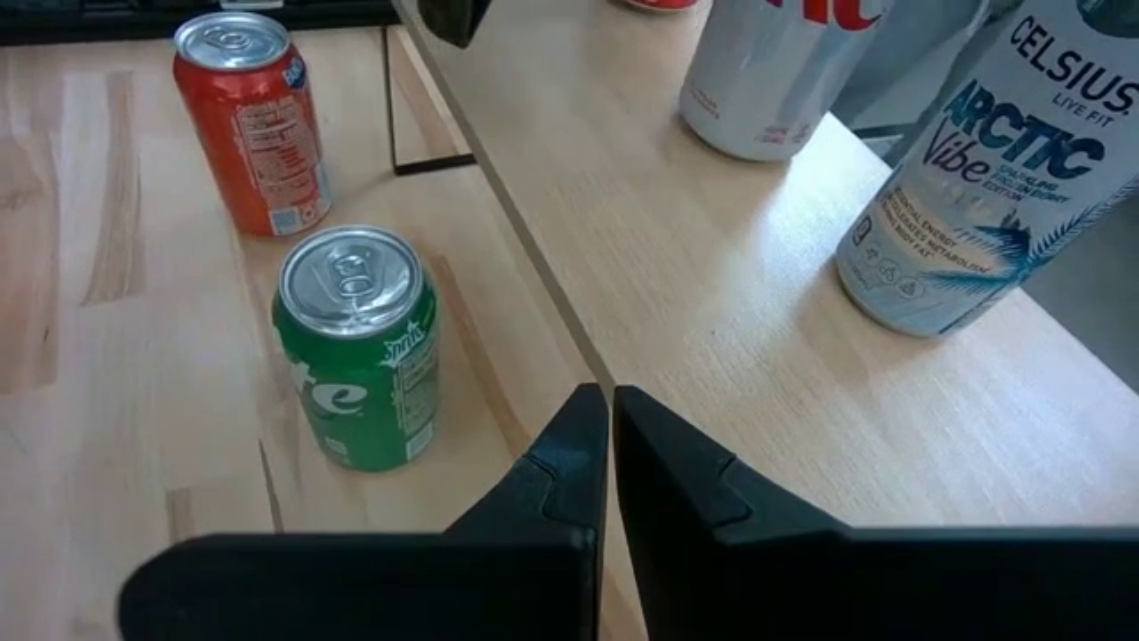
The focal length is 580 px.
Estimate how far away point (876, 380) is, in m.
0.205
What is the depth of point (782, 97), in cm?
23.5
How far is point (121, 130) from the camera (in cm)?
41.5
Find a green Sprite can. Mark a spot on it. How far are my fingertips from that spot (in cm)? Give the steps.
Where the fingertips would meet: at (620, 413), depth ≈ 10.9 cm
Green Sprite can: at (353, 303), depth ≈ 21.3 cm
Forward = object depth − fingertip depth = 21.3 − 10.9 = 10.4 cm
Right of the fingertips ≈ -8.8 cm
Down from the fingertips ≈ -2.3 cm
Straight-line distance = √(forward² + right² + down²) = √(10.4² + (-8.8)² + (-2.3)²) = 13.8 cm
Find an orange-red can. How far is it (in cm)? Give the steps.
Position in the image: (239, 63)
Edges: (202, 142), (309, 99)
Apparent size = √((309 − 202)² + (142 − 99)²) = 115 px
True size ≈ 6.3 cm
Distance from the camera = focal length × true size ÷ apparent size = 580 × 6.3 ÷ 115 = 31.8 cm
